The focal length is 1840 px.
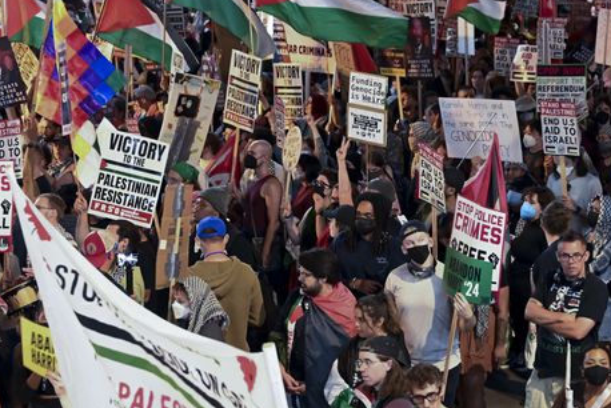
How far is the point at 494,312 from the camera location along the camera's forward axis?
450 inches

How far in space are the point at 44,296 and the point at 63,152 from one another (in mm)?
9068

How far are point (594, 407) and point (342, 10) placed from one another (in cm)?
729

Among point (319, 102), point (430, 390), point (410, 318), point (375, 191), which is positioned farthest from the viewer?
point (319, 102)

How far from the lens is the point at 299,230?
1362cm

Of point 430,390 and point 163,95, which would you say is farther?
point 163,95

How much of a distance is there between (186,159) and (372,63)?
4.30 m

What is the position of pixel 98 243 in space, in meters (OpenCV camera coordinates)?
(-1.29, 0.24, 11.38)

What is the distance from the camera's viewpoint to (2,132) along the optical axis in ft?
44.5

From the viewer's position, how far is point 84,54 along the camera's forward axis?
14401 millimetres

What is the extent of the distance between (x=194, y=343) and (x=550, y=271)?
16.2ft

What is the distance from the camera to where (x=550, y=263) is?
10567mm

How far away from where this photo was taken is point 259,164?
14472 millimetres

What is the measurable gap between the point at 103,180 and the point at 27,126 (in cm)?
381

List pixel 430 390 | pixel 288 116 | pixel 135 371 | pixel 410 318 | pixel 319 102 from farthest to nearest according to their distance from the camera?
pixel 319 102 → pixel 288 116 → pixel 410 318 → pixel 430 390 → pixel 135 371

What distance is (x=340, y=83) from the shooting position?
2016 centimetres

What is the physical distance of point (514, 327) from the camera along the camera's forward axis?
1374cm

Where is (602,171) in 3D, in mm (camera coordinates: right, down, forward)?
(2508, -278, 15699)

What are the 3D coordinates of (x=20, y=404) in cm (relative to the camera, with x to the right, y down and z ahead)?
(-181, 128, 1168)

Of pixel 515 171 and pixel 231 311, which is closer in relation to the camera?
pixel 231 311

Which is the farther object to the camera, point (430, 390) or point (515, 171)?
point (515, 171)

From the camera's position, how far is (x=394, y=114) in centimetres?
1980

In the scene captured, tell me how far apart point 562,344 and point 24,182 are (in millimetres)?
5502
